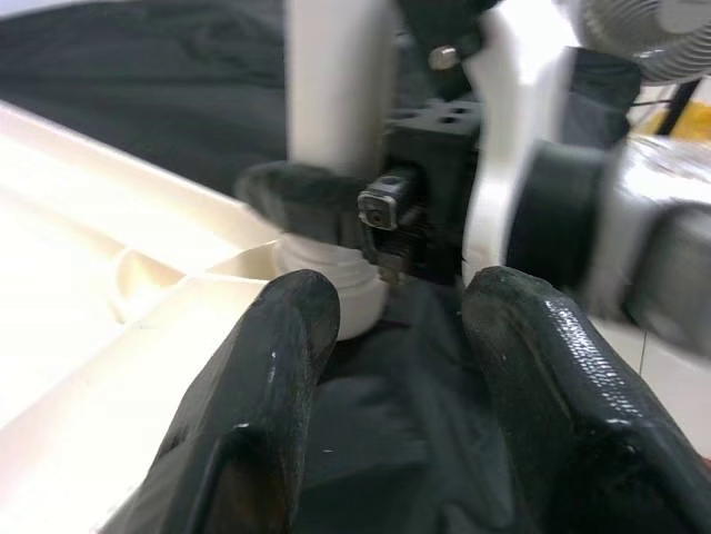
(1) Find the distance between the spot at pixel 322,31 and the camera.
(A) 41.4 in (B) 5.8 in (C) 21.5 in (D) 11.1 in
Solution: B
(2) I'd like to know the distance between the spot at pixel 322,31 and the spot at pixel 460,122.
(A) 2.2 in (B) 3.8 in
Solution: A
(3) Of the spot at pixel 367,437 and the spot at pixel 529,329, which one is farther from the camera?
(A) the spot at pixel 367,437 (B) the spot at pixel 529,329
Solution: A
(4) Pick the nearer of the spot at pixel 448,506 and the spot at pixel 330,62.
(A) the spot at pixel 448,506 (B) the spot at pixel 330,62
Solution: B
(5) How far away from the viewer does the spot at pixel 480,343 sit?
(A) 7.8 in (B) 1.7 in (C) 16.6 in (D) 3.7 in
Solution: D
(6) please estimate depth for the spot at pixel 460,122
(A) 2.8 in (B) 5.3 in
Solution: B
(7) Now find how far the spot at pixel 367,437 is from the spot at pixel 480,343.
(A) 4.6 in (B) 2.4 in
Solution: A
